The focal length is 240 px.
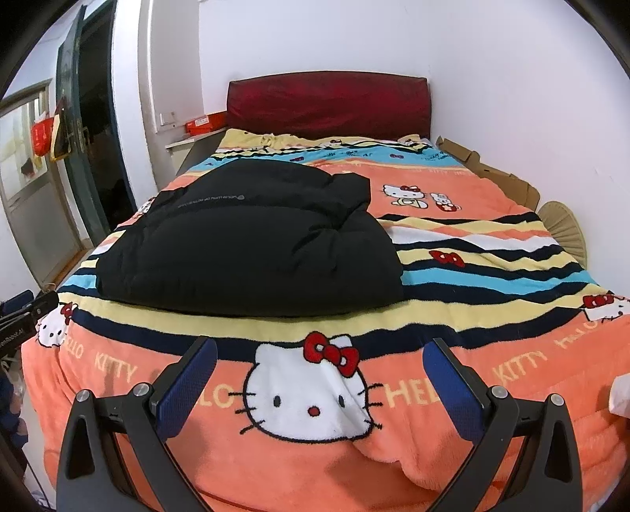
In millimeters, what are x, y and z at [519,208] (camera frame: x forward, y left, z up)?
(545, -612, 183)

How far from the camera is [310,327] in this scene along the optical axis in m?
0.292

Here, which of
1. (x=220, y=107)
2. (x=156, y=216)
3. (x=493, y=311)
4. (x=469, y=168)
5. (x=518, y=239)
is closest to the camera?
(x=493, y=311)

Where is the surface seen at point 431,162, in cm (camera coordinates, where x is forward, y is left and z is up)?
(104.3, -55.3, 52.7)

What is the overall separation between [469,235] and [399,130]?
52.15 inches

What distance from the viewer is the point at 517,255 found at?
16.25 inches

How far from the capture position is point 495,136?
2.393 ft

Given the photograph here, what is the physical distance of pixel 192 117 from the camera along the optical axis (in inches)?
55.13

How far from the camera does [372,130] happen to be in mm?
1455

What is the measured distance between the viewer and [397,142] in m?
1.337

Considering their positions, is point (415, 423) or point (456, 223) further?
point (456, 223)

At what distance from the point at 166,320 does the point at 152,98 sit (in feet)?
4.957

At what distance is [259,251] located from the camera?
0.919 feet

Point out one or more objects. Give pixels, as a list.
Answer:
- woven fan [563,229]

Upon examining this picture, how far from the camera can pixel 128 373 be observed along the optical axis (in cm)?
22.8

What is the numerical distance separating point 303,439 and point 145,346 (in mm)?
255

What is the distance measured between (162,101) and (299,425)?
178.1 centimetres

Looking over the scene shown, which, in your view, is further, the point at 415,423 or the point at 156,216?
the point at 156,216
